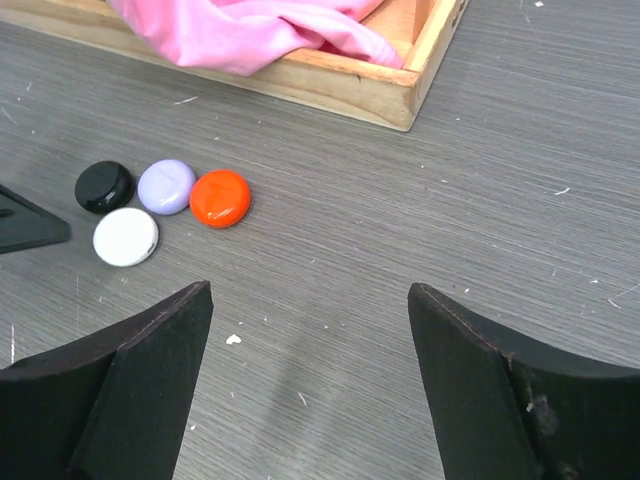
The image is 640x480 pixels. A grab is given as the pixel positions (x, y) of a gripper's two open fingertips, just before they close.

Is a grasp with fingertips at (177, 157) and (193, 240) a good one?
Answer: Yes

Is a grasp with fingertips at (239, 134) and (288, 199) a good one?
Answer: No

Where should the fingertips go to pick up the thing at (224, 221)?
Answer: [[183, 231], [211, 168]]

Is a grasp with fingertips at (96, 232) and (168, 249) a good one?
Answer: Yes

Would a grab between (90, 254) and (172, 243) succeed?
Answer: Yes

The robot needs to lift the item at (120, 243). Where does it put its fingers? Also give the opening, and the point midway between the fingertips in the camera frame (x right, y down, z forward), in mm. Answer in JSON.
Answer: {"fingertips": [[91, 240], [174, 238]], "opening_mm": 74, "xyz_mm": [-149, -4, 320]}

